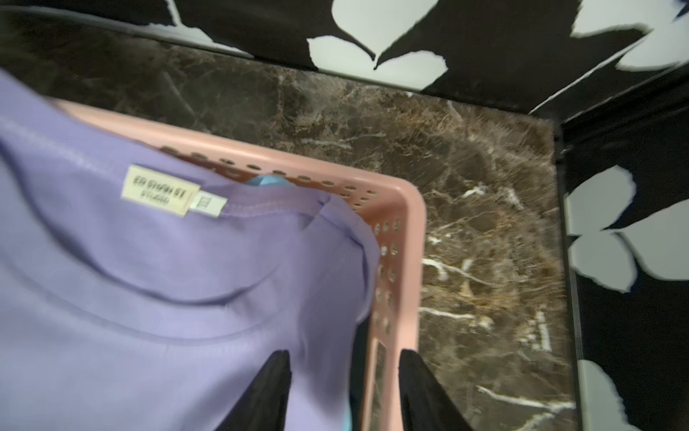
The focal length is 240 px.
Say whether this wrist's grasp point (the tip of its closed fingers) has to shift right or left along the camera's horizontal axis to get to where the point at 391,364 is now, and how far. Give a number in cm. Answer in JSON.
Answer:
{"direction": "right", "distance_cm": 2.7}

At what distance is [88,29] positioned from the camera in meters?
0.190

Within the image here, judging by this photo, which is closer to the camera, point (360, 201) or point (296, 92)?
point (360, 201)

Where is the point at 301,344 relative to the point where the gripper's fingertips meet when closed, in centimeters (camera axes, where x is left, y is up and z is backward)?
(1.9, -0.3, -1.7)

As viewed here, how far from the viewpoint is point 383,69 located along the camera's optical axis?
234 millimetres

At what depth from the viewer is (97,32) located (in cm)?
19.1

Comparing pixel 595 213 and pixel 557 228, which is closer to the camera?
pixel 557 228

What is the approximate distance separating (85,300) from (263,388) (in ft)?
0.334

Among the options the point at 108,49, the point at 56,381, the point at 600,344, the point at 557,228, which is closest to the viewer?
the point at 56,381

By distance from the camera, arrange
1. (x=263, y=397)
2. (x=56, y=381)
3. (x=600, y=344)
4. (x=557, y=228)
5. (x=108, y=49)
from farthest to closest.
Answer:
(x=600, y=344) > (x=557, y=228) > (x=108, y=49) > (x=56, y=381) > (x=263, y=397)

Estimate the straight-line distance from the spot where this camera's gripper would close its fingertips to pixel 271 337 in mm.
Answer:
37

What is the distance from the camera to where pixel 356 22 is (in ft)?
0.622

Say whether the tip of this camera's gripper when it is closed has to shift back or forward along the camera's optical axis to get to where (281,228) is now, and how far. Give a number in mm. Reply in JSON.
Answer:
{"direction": "forward", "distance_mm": 27}

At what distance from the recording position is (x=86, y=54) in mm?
187

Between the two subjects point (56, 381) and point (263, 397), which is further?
point (56, 381)

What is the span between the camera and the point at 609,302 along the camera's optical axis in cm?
28.9

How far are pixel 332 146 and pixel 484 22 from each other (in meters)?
0.148

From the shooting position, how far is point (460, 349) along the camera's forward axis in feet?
0.746

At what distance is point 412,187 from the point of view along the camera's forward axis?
141 millimetres

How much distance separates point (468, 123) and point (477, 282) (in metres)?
0.156

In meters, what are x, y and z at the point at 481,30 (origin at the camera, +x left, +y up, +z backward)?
(-0.113, 0.143, -0.194)

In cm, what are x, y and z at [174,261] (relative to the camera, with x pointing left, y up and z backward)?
(8.0, -1.8, -11.6)

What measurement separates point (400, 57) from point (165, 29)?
20.1 cm

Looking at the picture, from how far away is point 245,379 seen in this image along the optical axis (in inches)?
4.43

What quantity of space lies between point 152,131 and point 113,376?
0.107 meters

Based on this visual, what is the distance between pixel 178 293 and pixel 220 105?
0.155 metres

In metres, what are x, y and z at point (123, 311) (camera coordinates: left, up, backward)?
(0.101, -0.039, -0.112)
